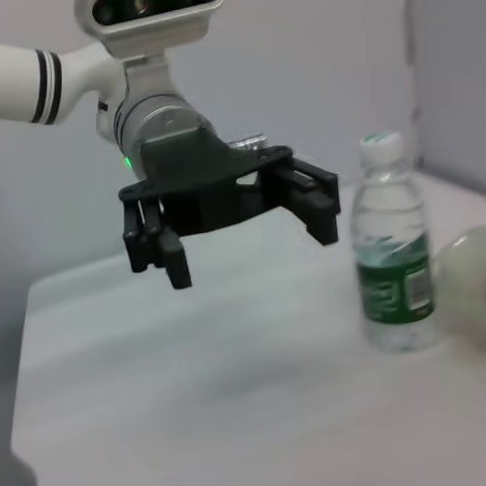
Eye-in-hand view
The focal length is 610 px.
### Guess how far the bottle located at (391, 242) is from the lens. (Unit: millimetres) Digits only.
480

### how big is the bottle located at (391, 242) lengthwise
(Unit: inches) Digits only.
7.3

